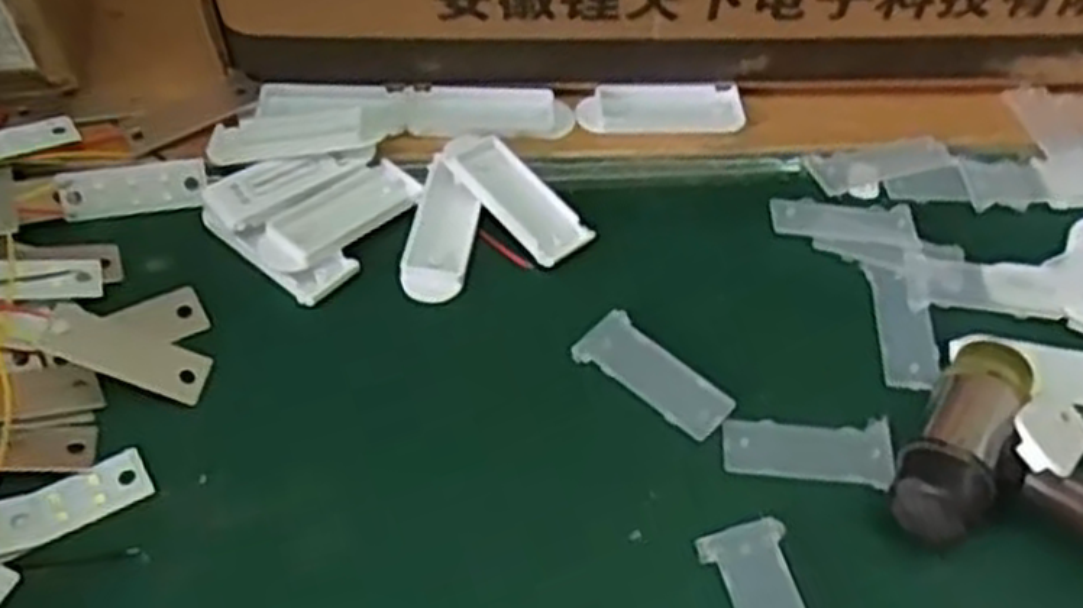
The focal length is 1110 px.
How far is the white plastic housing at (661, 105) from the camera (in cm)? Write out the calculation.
Edges: (574, 110), (744, 110)
Physical size ≈ 6.0 cm
Apparent size = 744 - 574 = 170 px
Distance from the camera = focal length * physical size / apparent size = 1110 * 6.0 / 170 = 39.2 cm
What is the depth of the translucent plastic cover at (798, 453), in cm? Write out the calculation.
Edges: (723, 456), (893, 453)
Physical size ≈ 4.8 cm
Apparent size = sqrt((893 - 723)^2 + (456 - 453)^2) = 170 px
Distance from the camera = focal length * physical size / apparent size = 1110 * 4.8 / 170 = 31.3 cm
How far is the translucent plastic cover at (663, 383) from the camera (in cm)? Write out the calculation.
Edges: (590, 329), (714, 430)
Physical size ≈ 4.7 cm
Apparent size = sqrt((714 - 590)^2 + (430 - 329)^2) = 160 px
Distance from the camera = focal length * physical size / apparent size = 1110 * 4.7 / 160 = 32.6 cm
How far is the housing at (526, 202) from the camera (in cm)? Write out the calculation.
Edges: (456, 138), (571, 254)
Physical size ≈ 5.3 cm
Apparent size = sqrt((571 - 456)^2 + (254 - 138)^2) = 163 px
Distance from the camera = focal length * physical size / apparent size = 1110 * 5.3 / 163 = 36.1 cm
